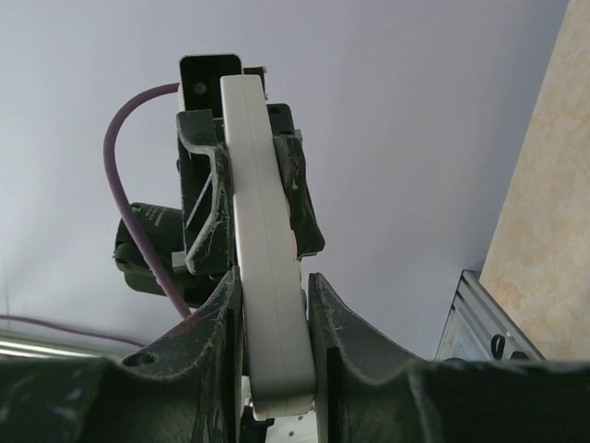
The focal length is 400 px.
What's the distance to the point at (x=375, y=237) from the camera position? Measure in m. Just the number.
0.692
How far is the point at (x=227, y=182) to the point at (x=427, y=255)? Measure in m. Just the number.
0.616
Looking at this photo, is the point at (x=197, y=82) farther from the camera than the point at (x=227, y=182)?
yep
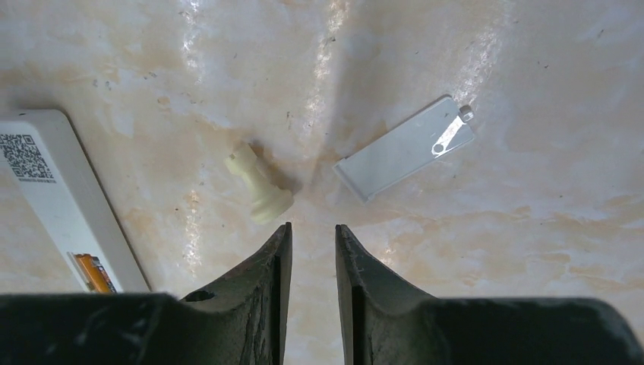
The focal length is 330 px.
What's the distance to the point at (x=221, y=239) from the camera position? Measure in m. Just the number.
0.207
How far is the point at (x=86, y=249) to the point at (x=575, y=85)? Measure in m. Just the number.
0.271
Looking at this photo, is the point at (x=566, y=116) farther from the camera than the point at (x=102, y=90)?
nope
